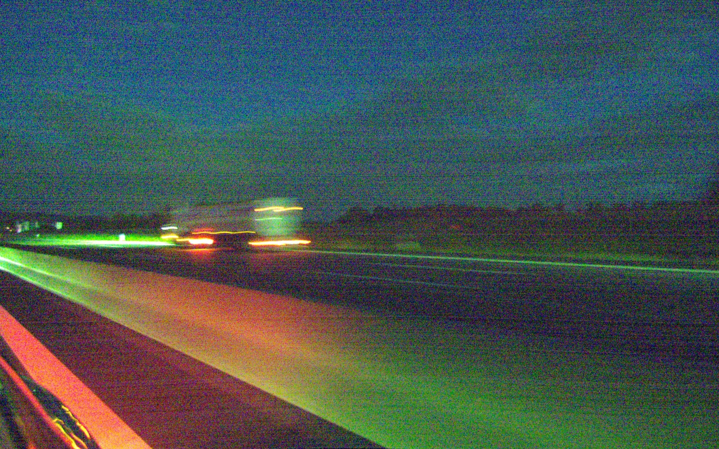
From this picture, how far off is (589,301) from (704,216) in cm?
1990

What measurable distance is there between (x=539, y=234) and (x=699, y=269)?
39.1 feet

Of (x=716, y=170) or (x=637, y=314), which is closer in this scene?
(x=637, y=314)

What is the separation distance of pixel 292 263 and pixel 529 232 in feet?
54.2

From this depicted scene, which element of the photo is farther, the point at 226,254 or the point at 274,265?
the point at 226,254

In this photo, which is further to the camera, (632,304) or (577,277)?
(577,277)

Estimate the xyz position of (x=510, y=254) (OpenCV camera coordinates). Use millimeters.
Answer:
(8328, 1597, 19898)

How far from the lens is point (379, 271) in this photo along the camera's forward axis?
1326cm

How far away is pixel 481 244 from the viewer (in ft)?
81.8

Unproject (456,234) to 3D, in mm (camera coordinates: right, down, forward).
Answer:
(7631, 836, 27844)

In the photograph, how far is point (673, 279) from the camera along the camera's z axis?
1021 centimetres

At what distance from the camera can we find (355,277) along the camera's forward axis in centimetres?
1142

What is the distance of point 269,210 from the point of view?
22670mm

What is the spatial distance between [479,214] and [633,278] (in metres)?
18.9

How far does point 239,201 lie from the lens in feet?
82.7

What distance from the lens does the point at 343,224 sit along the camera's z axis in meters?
41.5

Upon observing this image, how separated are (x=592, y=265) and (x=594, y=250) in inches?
308

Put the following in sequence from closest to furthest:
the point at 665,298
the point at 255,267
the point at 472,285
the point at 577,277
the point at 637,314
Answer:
the point at 637,314, the point at 665,298, the point at 472,285, the point at 577,277, the point at 255,267

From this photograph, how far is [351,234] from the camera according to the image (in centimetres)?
3405

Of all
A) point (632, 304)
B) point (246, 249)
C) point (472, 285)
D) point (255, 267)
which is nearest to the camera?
point (632, 304)

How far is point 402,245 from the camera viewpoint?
28384 millimetres

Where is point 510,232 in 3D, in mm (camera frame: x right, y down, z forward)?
(10737, 640, 25579)

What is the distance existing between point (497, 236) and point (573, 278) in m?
15.6
